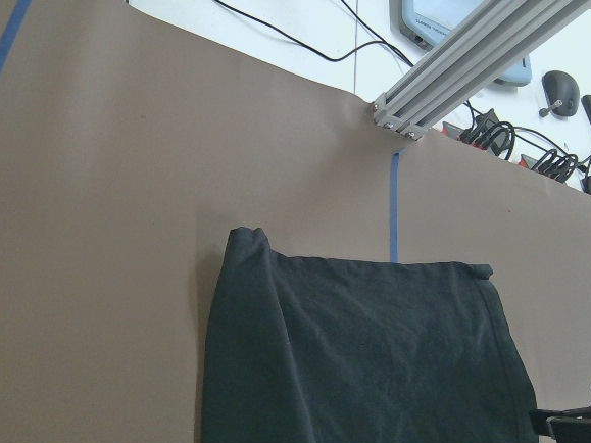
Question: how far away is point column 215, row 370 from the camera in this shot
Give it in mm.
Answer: 377 millimetres

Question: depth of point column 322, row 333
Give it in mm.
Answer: 428 millimetres

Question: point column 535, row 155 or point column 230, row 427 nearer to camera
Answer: point column 230, row 427

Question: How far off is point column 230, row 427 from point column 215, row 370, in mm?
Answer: 44 millimetres

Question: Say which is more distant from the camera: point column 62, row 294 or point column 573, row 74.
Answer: point column 573, row 74

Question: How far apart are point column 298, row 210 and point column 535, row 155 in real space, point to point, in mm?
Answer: 581 millimetres

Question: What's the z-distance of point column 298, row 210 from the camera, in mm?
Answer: 470 millimetres

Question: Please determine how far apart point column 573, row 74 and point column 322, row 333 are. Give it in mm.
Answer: 950 millimetres

